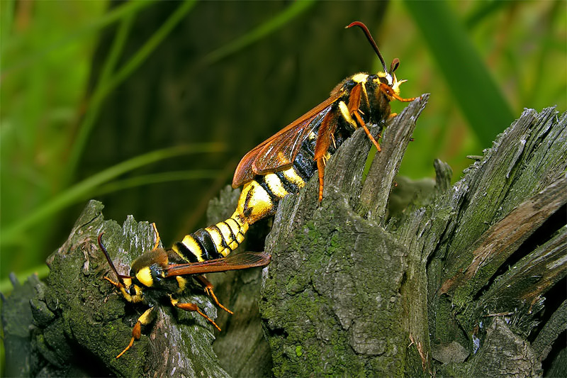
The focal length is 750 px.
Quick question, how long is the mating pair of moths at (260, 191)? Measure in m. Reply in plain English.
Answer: The length of the mating pair of moths at (260, 191) is about 0.049 meters.
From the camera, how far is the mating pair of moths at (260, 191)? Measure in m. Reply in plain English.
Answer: The z-distance from the camera to the mating pair of moths at (260, 191) is 0.091 meters.
